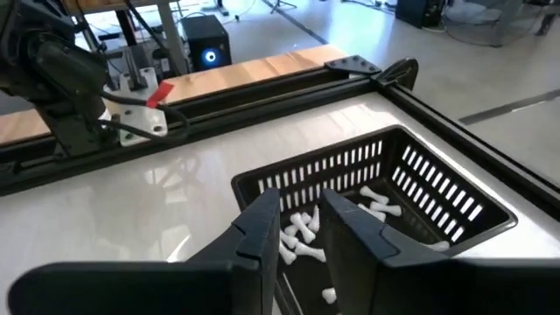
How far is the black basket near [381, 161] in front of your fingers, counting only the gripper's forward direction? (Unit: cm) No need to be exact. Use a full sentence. Along the gripper's pointing direction, the black basket lies ahead of the fingertips by 14 centimetres.
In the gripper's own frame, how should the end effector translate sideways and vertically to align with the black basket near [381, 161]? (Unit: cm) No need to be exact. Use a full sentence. The sideways and vertical offset from the gripper's axis to the black basket near [381, 161] is 8 centimetres right and 4 centimetres down.
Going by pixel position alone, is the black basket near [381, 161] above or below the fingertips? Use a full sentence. The black basket near [381, 161] appears above the fingertips in the image.
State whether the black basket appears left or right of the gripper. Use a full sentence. From the hand's current position, the black basket is to the right.
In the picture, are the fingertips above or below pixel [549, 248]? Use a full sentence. The fingertips appear above pixel [549, 248] in the picture.
